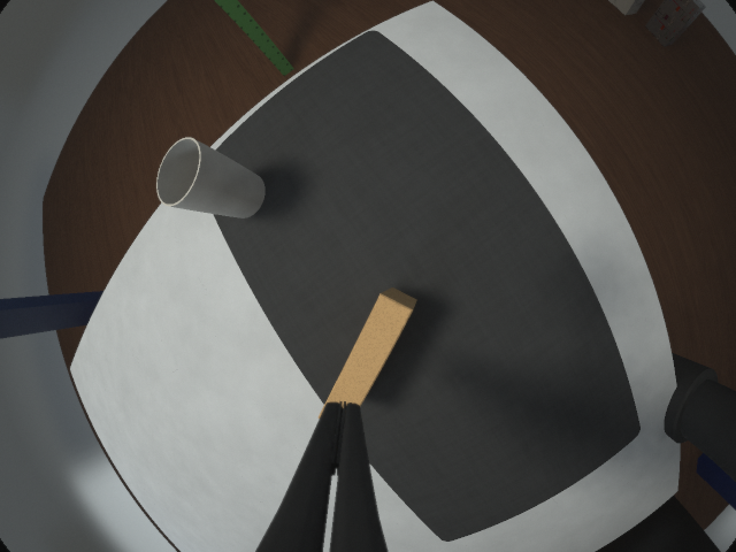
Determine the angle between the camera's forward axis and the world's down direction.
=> Approx. 13°
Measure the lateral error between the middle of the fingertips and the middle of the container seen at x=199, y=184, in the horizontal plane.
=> Approx. 7.3 inches
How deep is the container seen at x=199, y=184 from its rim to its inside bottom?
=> Approx. 3.1 inches
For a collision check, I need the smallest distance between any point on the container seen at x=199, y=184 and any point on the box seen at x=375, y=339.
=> Approx. 5.3 inches
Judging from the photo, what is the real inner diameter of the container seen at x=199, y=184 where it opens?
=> Approx. 1.9 inches
